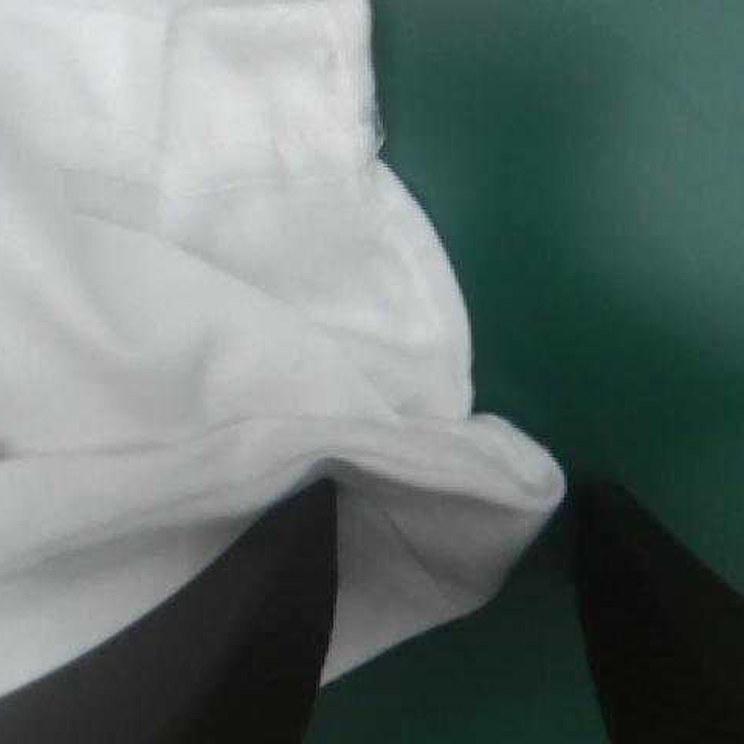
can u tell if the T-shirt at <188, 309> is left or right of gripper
left
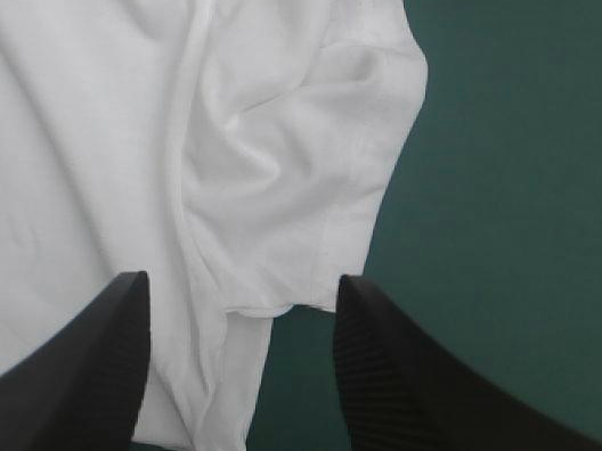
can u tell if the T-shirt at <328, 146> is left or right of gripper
right
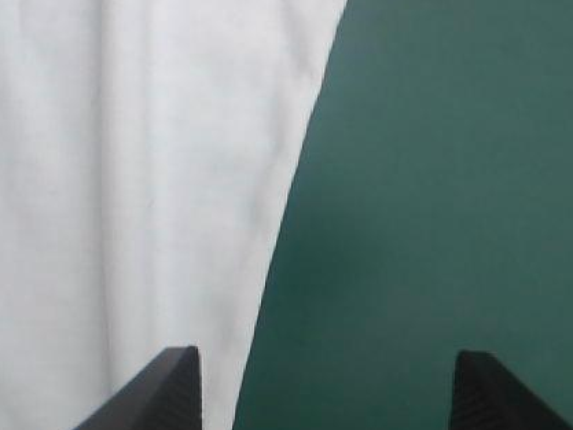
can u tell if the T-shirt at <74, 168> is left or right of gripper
left
